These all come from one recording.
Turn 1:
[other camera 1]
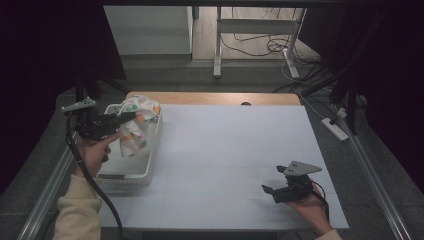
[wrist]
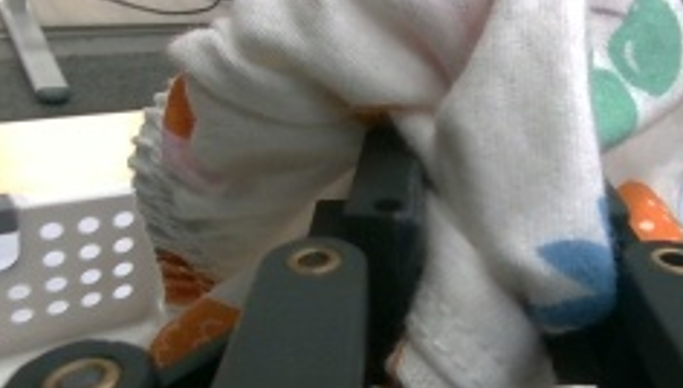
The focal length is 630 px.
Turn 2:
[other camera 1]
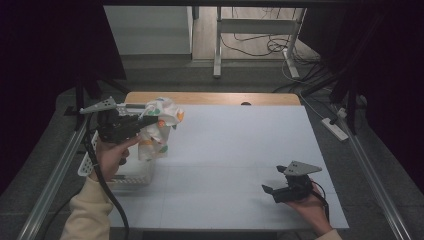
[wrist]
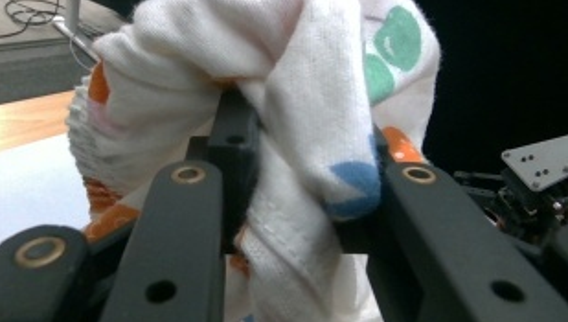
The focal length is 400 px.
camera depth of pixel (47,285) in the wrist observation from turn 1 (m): 0.298
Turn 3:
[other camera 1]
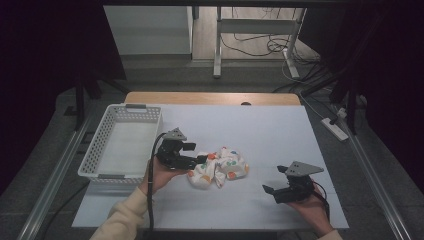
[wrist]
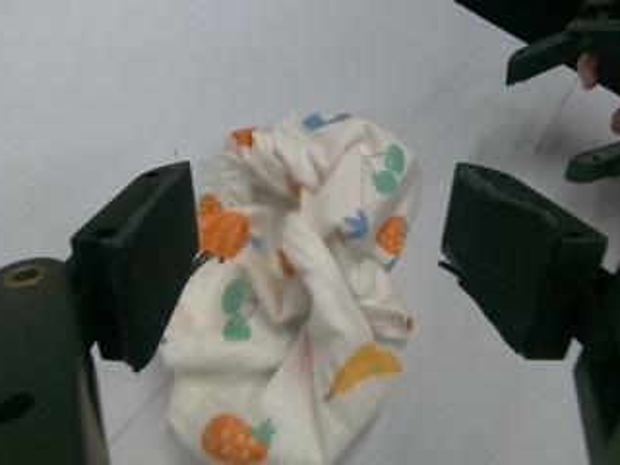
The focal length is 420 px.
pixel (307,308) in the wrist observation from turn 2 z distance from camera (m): 0.083
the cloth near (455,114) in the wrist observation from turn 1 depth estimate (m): 0.087
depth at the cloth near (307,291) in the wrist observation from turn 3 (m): 0.186
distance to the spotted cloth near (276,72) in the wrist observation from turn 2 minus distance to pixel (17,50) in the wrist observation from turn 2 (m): -1.529
